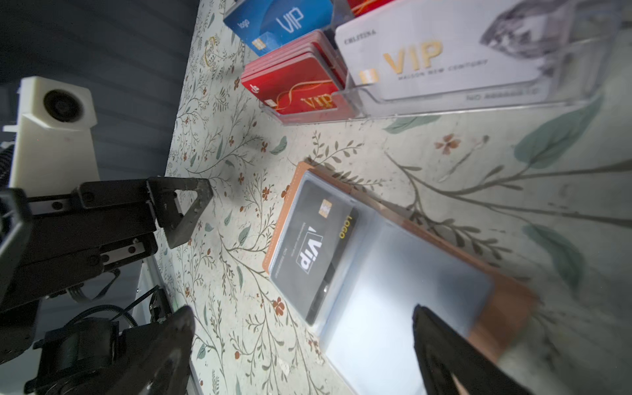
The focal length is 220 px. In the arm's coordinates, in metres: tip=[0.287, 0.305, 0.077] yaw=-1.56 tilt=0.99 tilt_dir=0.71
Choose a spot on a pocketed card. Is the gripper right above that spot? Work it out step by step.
Pocketed card: pixel (295, 87)
Going straight down, the gripper lands at: (366, 298)
Error right in the picture ≈ -0.030 m
Error up in the picture ≈ 0.133 m
Picture right, in the arm's axes = (cos(yaw), sin(yaw)) = (cos(-1.56), sin(-1.56)) = (0.011, -1.000)
Picture up, in the arm's axes = (-sin(yaw), cos(yaw)) = (1.000, 0.011)
Move = error right * picture right + error up * picture up = -0.030 * (0.011, -1.000) + 0.133 * (1.000, 0.011) = (0.133, 0.031) m
Goal = tip + move = (0.287, 0.305) + (0.133, 0.031) = (0.420, 0.336) m
Distance to move = sqrt(0.133^2 + 0.031^2) = 0.137 m
Lined up (within 0.02 m)? 0.137 >= 0.02, so no
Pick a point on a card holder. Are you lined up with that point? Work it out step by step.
Card holder: pixel (567, 56)
Going straight down, the gripper lands at: (366, 298)
Error right in the picture ≈ 0.094 m
Error up in the picture ≈ 0.091 m
Picture right, in the arm's axes = (cos(yaw), sin(yaw)) = (cos(-1.56), sin(-1.56)) = (0.011, -1.000)
Picture up, in the arm's axes = (-sin(yaw), cos(yaw)) = (1.000, 0.011)
Move = error right * picture right + error up * picture up = 0.094 * (0.011, -1.000) + 0.091 * (1.000, 0.011) = (0.092, -0.093) m
Goal = tip + move = (0.287, 0.305) + (0.092, -0.093) = (0.379, 0.212) m
Distance to move = sqrt(0.092^2 + (-0.093)^2) = 0.131 m
Lined up (within 0.02 m)? 0.131 >= 0.02, so no
